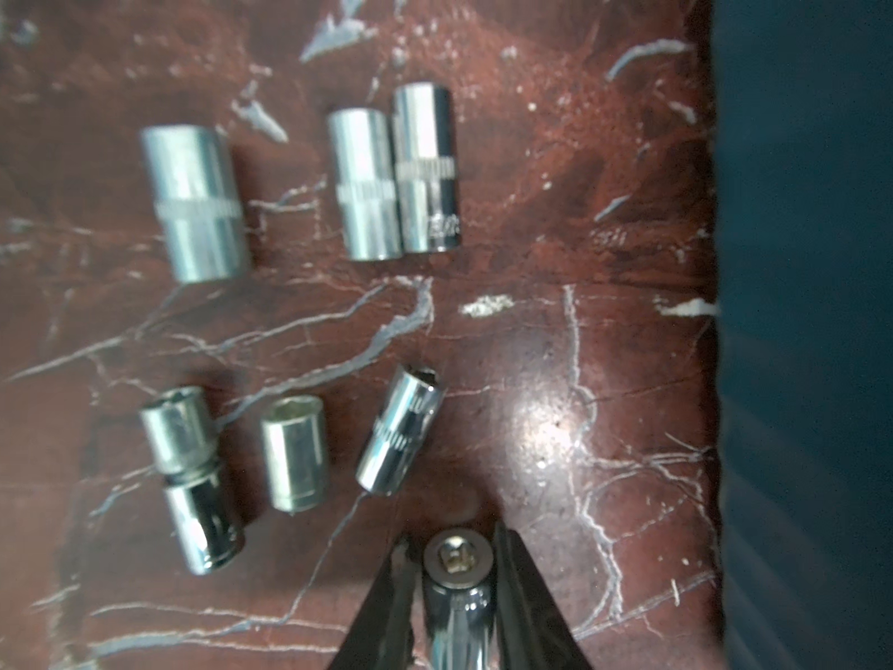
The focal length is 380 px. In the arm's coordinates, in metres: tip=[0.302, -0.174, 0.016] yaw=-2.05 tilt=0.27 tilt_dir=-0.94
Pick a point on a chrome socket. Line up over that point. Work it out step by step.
Chrome socket: pixel (452, 562)
Going straight down, the gripper lands at: (456, 546)
Gap right in the image ≈ -0.001 m
Gap up in the image ≈ 0.000 m
Image right, in the arm's axes = (cos(yaw), sin(yaw)) = (cos(-2.05), sin(-2.05)) = (-0.461, -0.887)
Image up, in the arm's axes = (-sin(yaw), cos(yaw)) = (0.887, -0.461)
Move = gap right × image right + gap up × image up = -0.001 × (-0.461, -0.887) + 0.000 × (0.887, -0.461) = (0.000, 0.001) m
New position = tip + move = (0.302, -0.174) + (0.000, 0.001) = (0.302, -0.173) m
Length of the move = √(0.000² + 0.001²) = 0.001 m
Lined up already (within 0.02 m)? 0.001 < 0.02, so yes
